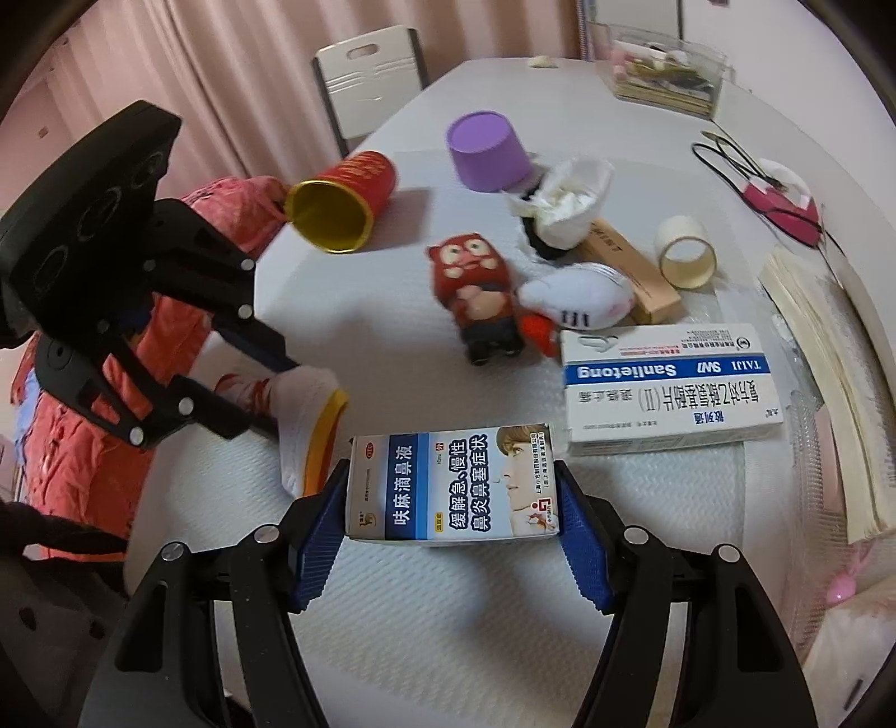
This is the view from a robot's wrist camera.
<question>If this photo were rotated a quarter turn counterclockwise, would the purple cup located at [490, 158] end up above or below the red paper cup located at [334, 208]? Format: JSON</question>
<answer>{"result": "above"}</answer>
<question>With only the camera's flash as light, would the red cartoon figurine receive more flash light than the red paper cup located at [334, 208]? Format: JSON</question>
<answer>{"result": "yes"}</answer>
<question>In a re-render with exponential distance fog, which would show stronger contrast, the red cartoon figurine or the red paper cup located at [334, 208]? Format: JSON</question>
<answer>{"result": "the red cartoon figurine"}</answer>
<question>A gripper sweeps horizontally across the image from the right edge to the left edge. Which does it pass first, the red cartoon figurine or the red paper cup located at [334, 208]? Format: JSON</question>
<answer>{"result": "the red cartoon figurine"}</answer>
